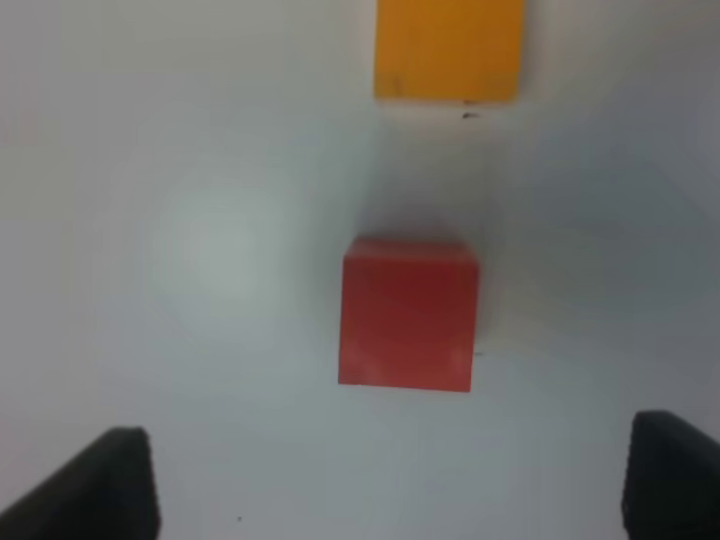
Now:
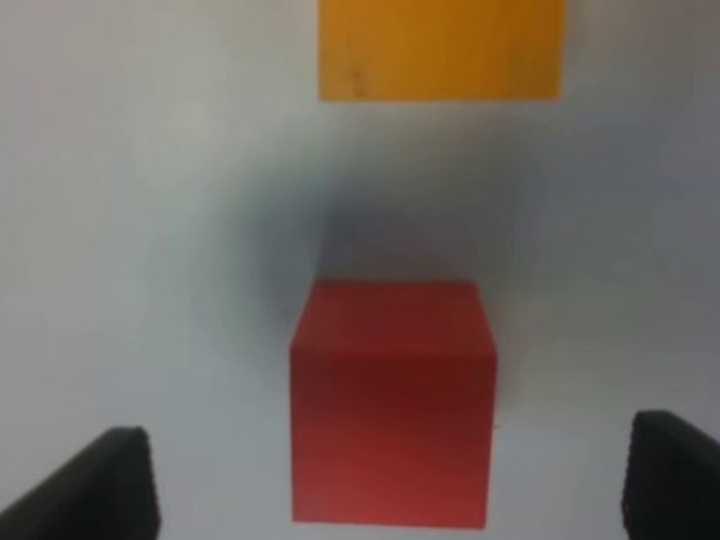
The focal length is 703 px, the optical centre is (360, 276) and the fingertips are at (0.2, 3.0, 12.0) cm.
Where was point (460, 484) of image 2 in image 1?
[452, 357]
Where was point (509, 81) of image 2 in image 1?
[486, 87]
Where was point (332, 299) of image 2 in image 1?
[368, 246]
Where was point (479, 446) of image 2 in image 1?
[466, 331]
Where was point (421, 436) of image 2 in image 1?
[428, 321]
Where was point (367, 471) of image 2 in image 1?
[391, 344]
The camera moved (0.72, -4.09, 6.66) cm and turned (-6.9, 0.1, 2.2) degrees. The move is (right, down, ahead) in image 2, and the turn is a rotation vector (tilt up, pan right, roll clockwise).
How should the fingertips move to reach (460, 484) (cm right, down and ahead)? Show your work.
Same point in image 1: (452, 357)
Lens distortion: small
Corrected for the turn = (452, 357) rotated by (6.9, -0.1, -2.2) degrees = (452, 268)
Parallax in y = 268 − 484 = -216 px
Pixels from centre = 268 − 276 = -8 px
Depth = (focal length × move down − pixels from centre × move ahead) ÷ parallax = (703 × (-4.09) − (-8) × 6.66) ÷ (-216) = (-2875.27 − (-53.28)) ÷ (-216) = -2821.99 ÷ (-216) = 13.1 cm
Right of the camera = (x − centre x) × depth ÷ focal length = (460 − 360) × 13.1 ÷ 703 = 1.9 cm
Down from the camera = (y − centre y) × depth ÷ focal length = (484 − 276) × 13.1 ÷ 703 = 3.9 cm
Offset = (right, down, depth) − fingertips = (1.9, 3.9, 13.1) − (0.2, 3.0, 12.0) = (1.7, 0.9, 1.1) cm
Is that point where the fingertips would close? maybe
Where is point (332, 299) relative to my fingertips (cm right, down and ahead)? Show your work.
Same point in image 1: (368, 246)
Lens distortion: small
Corrected for the turn = (368, 246) rotated by (6.9, -0.1, -2.2) degrees = (364, 160)
Parallax in y = 160 − 299 = -139 px
Pixels from centre = 160 − 276 = -116 px
Depth = (focal length × move down − pixels from centre × move ahead) ÷ parallax = (703 × (-4.09) − (-116) × 6.66) ÷ (-139) = (-2875.27 − (-772.56)) ÷ (-139) = -2102.71 ÷ (-139) = 15.1 cm
Right of the camera = (x − centre x) × depth ÷ focal length = (332 − 360) × 15.1 ÷ 703 = -0.6 cm
Down from the camera = (y − centre y) × depth ÷ focal length = (299 − 276) × 15.1 ÷ 703 = 0.5 cm
Offset = (right, down, depth) − fingertips = (-0.6, 0.5, 15.1) − (0.2, 3.0, 12.0) = (-0.8, -2.5, 3.1) cm
Is that point where the fingertips would close? no
